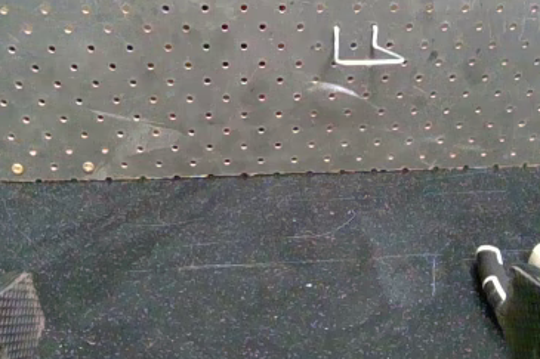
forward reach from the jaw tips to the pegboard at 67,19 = 24 centimetres
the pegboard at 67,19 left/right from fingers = 14 centimetres to the left
